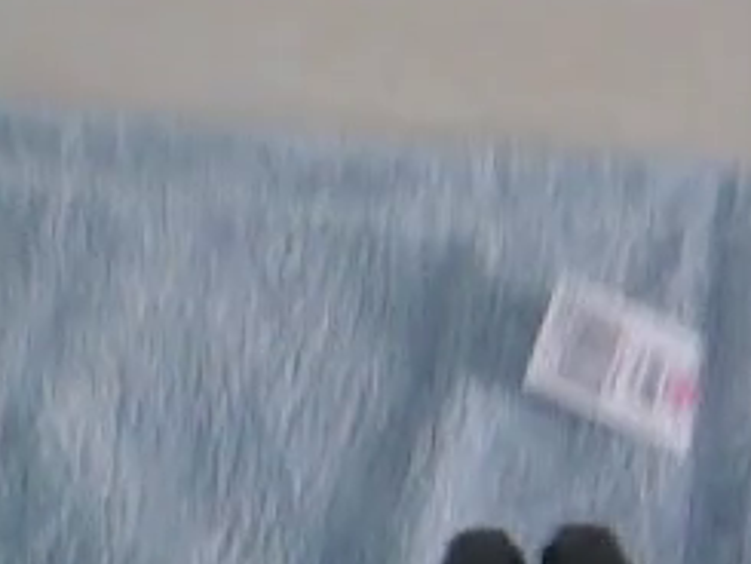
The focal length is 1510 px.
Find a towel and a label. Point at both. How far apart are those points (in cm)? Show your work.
Towel: pixel (32, 455), depth ~ 36.6 cm
Label: pixel (617, 360), depth ~ 37.7 cm
Difference in the image plane ~ 14.3 cm
Depth difference = 37.7 - 36.6 = 1.1 cm
Distance = sqrt(difference in the image plane**2 + depth difference**2) = sqrt(14.3**2 + 1.1**2) = 14.3 cm
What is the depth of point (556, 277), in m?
0.39
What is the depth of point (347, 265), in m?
0.39
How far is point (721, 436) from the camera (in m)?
0.37
